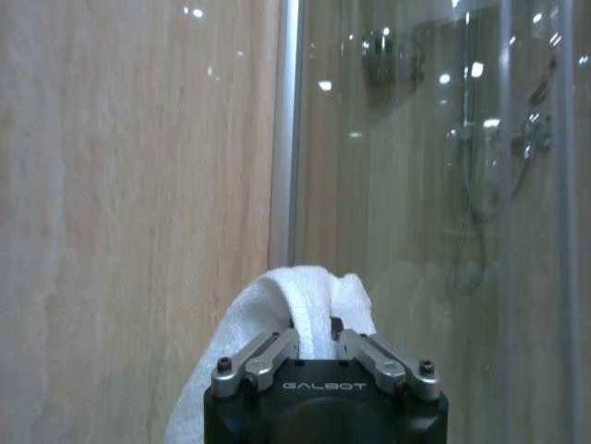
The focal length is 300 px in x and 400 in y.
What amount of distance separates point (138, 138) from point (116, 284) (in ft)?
0.342

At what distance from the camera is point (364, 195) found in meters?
0.474

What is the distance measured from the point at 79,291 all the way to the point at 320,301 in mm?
202

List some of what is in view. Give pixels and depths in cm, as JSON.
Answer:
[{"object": "towel", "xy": [295, 301], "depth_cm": 16.8}]

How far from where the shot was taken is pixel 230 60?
1.352 ft

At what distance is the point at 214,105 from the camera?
38.5cm

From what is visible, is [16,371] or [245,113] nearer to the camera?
[16,371]

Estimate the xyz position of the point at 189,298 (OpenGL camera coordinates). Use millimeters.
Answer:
(-123, -66, -347)

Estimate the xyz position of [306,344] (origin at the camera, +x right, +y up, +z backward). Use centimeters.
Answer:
(0.5, -4.9, -15.8)

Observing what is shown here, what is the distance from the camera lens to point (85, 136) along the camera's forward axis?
248 mm

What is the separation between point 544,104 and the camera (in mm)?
397

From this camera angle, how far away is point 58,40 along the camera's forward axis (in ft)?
0.760

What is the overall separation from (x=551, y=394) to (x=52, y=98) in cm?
57.2

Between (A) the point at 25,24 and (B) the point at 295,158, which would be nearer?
(A) the point at 25,24

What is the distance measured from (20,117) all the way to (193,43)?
188 mm

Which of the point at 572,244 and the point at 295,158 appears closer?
the point at 572,244

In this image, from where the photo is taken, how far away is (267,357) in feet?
0.428

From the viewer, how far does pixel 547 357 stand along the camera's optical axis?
14.73 inches
